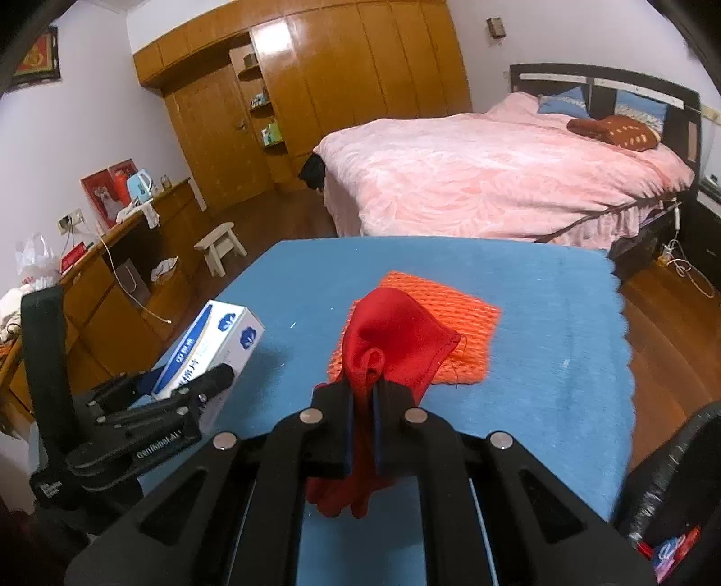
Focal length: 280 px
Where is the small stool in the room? The small stool is on the wooden floor next to the long wooden desk by the left wall.
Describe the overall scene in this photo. This is a bedroom with a wooden floor, white walls, a large wooden wardrobe and a bed with pink bedding at the back. In the foreground, black robot grippers are working over a table with a blue cover, where there are cloths and a white and blue box. A wooden desk with various items on it runs along the left wall.
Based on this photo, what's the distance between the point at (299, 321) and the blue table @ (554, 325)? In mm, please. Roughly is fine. About 295 mm apart.
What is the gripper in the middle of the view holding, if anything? It is holding a bunched-up red cloth between its fingers.
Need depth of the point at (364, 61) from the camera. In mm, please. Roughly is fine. 2133 mm, roughly.
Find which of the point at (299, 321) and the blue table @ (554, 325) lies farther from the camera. It's the point at (299, 321).
